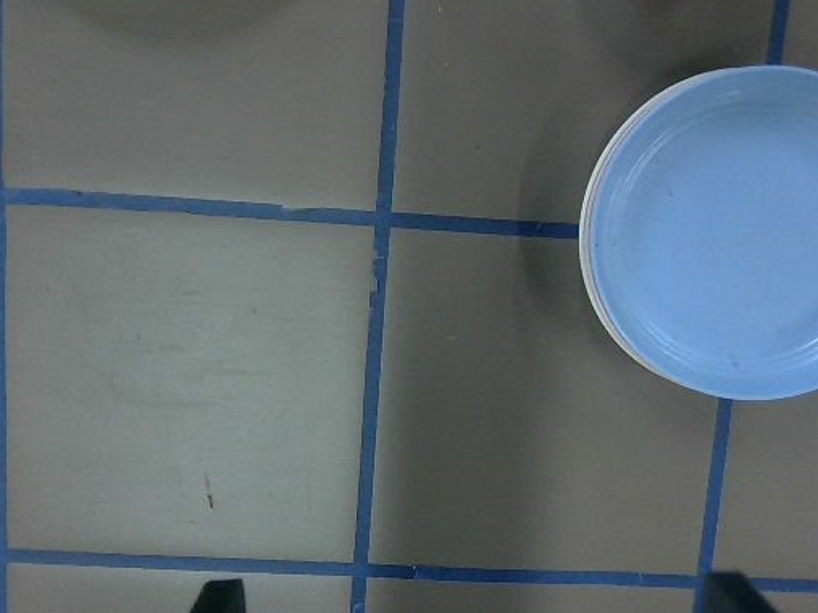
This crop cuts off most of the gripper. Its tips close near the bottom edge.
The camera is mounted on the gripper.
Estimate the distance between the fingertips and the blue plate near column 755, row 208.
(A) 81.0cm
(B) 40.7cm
(B)
